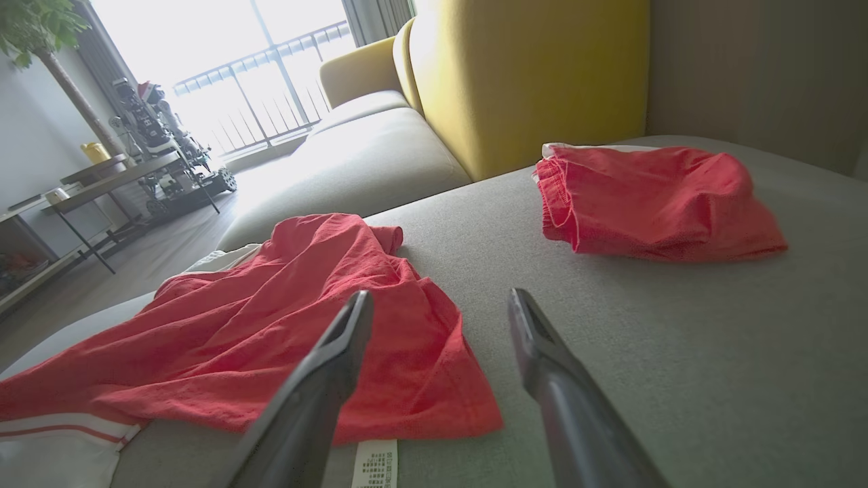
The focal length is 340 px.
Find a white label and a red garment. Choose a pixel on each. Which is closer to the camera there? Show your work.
White label: at (375, 456), depth ≈ 18.0 cm
Red garment: at (661, 205), depth ≈ 23.8 cm
Depths: 18.0 < 23.8
Answer: white label
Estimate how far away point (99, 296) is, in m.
1.569
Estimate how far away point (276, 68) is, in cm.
296.5
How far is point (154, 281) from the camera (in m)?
1.506
